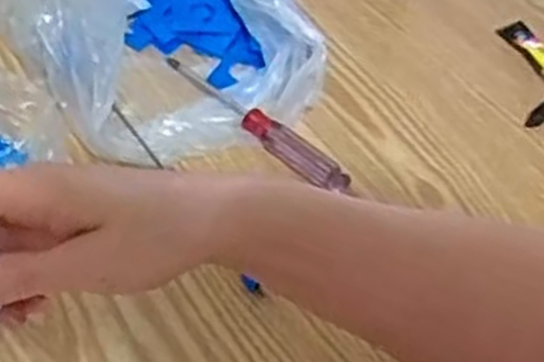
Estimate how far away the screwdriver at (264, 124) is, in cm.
57.6
